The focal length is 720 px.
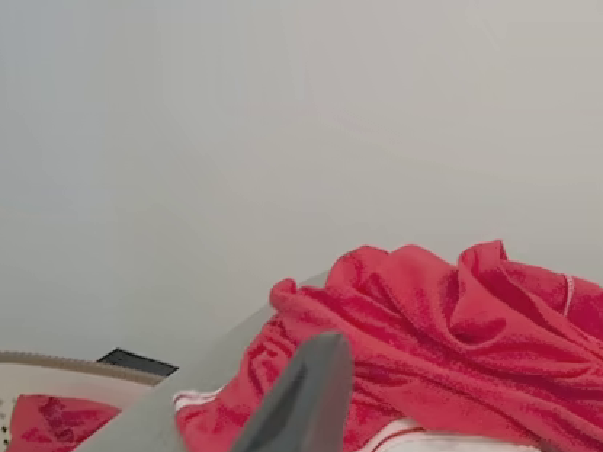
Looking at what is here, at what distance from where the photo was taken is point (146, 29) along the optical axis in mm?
821

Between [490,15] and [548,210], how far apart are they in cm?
19.1

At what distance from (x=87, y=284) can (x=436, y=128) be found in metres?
0.52

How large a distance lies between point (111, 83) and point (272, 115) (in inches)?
7.93

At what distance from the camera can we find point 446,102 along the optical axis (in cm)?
67.5

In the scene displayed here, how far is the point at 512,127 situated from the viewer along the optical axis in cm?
65.1

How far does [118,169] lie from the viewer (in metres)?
0.92

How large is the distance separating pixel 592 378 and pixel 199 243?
632 mm

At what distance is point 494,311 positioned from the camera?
34.8 cm

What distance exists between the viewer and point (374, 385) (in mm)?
347

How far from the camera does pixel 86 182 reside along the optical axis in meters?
0.94

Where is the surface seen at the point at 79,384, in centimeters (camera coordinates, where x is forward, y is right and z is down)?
(84.1, -22.6, 16.7)

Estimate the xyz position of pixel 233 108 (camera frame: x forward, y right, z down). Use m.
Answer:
(0.804, -0.067, -0.125)

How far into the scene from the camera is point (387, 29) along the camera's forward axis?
2.230ft

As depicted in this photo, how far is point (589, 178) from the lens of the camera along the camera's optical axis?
631 millimetres

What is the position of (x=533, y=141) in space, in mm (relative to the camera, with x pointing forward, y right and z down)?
(645, 214, -81)

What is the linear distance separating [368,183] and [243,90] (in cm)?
16.2
